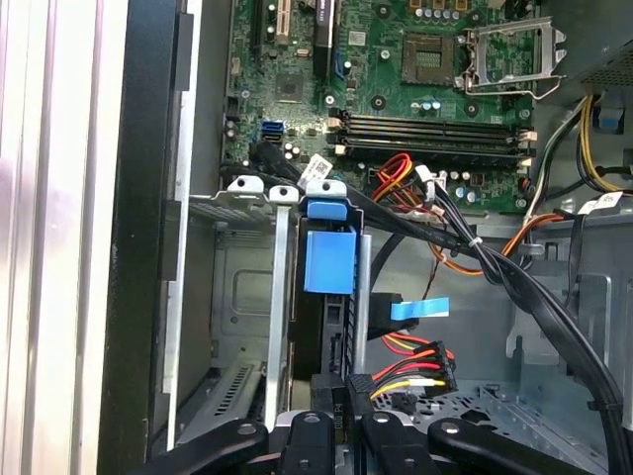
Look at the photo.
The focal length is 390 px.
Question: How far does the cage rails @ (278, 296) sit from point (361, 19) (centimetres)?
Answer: approximately 25.4 centimetres

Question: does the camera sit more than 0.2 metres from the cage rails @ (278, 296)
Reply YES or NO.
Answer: NO

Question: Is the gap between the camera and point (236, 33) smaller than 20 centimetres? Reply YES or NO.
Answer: NO

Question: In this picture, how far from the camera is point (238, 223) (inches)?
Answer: approximately 12.5 inches

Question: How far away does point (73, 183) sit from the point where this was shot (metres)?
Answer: approximately 0.324 metres

